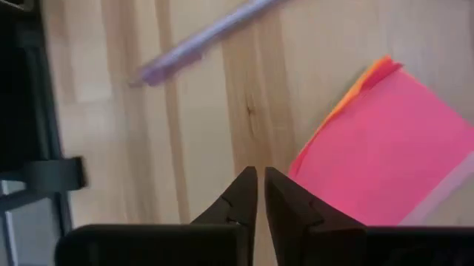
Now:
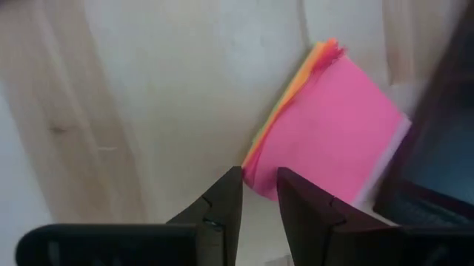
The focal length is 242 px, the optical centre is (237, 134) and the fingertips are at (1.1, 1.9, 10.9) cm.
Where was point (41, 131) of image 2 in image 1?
[241, 112]
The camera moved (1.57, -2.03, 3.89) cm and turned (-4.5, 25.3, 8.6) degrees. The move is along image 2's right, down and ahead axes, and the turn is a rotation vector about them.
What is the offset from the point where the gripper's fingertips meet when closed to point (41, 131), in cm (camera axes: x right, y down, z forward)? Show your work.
Same point in image 1: (241, 112)
Lens distortion: small
Without the rotation = (241, 112) rotated by (4.5, -25.3, -8.6) degrees = (122, 98)
Disparity in x = 122 − 41 = 81 px
Pixels from centre = 122 − 237 = -115 px
Depth = (focal length × move right − pixels from centre × move ahead) / disparity = (242 × 1.57 − (-115) × 3.89) / 81 = (379.94 − (-447.35)) / 81 = 827.29 / 81 = 10.2 cm
Right of the camera = (x − centre x) × depth / focal length = (41 − 237) × 10.2 / 242 = -8.3 cm
Down from the camera = (y − centre y) × depth / focal length = (131 − 134) × 10.2 / 242 = -0.1 cm
Offset = (right, down, depth) − fingertips = (-8.3, -0.1, 10.2) − (1.1, 1.9, 10.9) = (-9.4, -2.0, -0.7) cm
If I closed now, would that point be between the fingertips? no
